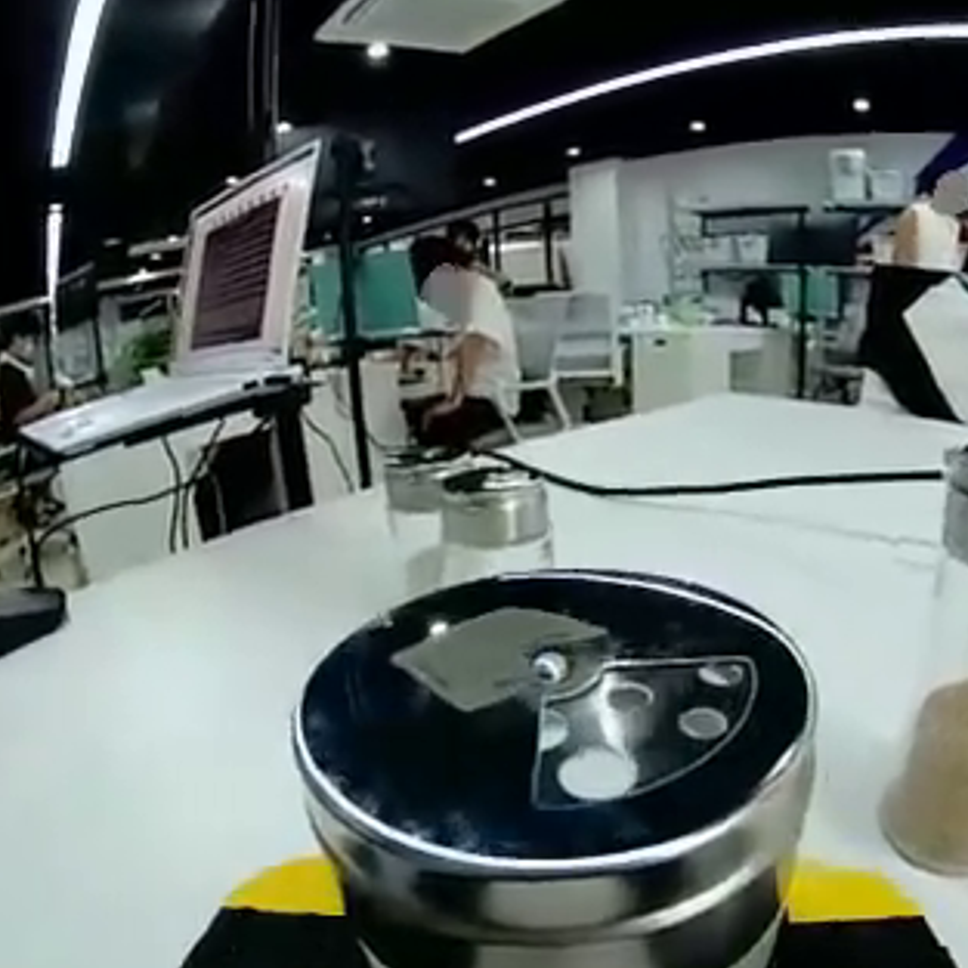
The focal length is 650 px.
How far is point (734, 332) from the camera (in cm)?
348.1
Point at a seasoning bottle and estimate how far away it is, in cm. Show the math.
Pixel: (493, 505)
Endpoints: (443, 525), (548, 525)
Span in pixels = 548 - 443 = 105 px
Physical span ≈ 4.1 cm
Distance from the camera = focal length × physical span / span in pixels = 650 × 4.1 / 105 = 25.4 cm
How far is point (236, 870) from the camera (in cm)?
17.7
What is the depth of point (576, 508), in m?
0.510
